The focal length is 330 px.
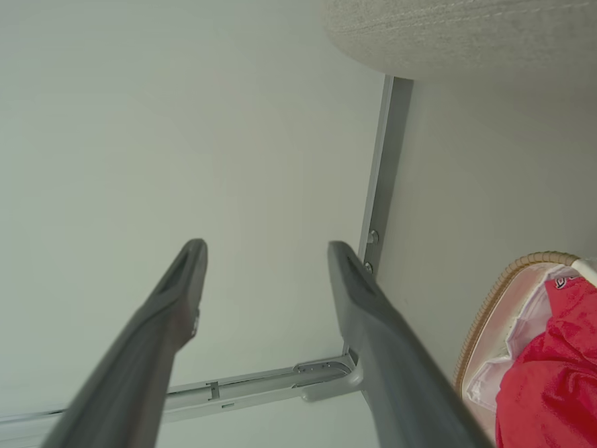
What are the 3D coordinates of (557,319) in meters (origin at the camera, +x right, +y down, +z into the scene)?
(0.265, 0.098, 0.365)

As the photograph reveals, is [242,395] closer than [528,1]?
No

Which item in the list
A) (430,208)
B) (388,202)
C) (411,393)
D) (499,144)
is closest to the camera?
(411,393)

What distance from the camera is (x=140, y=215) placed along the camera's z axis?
2.195 feet

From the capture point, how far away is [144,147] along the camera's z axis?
613 millimetres

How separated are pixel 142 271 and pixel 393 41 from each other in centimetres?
68.3

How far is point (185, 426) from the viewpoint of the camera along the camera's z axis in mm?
776

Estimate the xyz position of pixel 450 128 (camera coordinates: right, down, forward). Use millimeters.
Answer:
(283, -180, 655)

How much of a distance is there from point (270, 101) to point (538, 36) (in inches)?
21.02

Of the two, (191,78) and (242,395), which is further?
(242,395)

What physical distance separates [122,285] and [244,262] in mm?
293

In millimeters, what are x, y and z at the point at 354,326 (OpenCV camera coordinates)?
(14, 27, 88)

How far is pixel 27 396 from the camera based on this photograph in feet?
2.586

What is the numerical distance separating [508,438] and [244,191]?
57.4cm

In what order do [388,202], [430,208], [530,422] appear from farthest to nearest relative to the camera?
[388,202] → [430,208] → [530,422]

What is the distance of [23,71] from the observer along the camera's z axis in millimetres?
496

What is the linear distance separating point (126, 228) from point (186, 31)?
0.410m

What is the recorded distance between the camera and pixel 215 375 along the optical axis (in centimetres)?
94.5

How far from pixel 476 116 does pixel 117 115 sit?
0.639m

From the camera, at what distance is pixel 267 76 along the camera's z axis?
0.625 m

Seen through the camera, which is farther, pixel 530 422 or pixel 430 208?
pixel 430 208

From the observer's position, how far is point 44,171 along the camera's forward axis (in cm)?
57.1

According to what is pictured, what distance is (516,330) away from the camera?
0.435 metres
